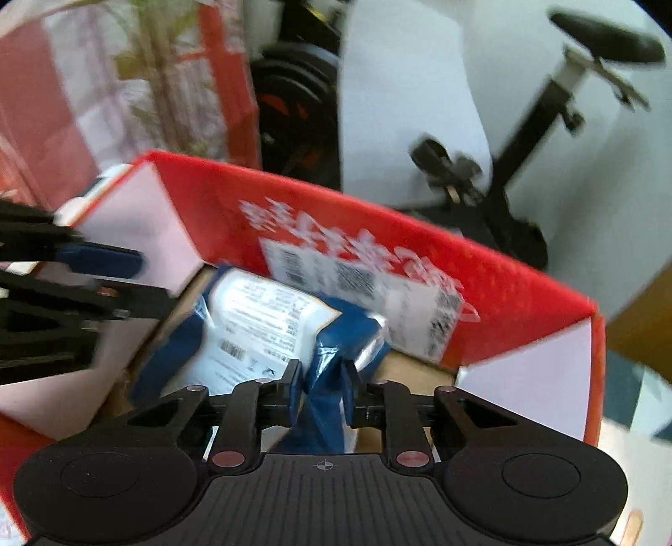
Between the shipping label near (360, 282) and the spot at pixel (59, 350), the one lying at greater depth is the shipping label near (360, 282).
Between the spot at pixel (413, 443) and the spot at pixel (271, 348), the one that comes first in depth is the spot at pixel (413, 443).
The spot at pixel (405, 302) appears at a camera distance of 0.177 meters.
The camera depth at the spot at pixel (145, 388) is 0.174 meters.
The z-distance from the camera to the spot at pixel (268, 244) is 0.200 meters.
The spot at pixel (268, 244) and the shipping label near (360, 282) sit about 0.065 meters from each other.
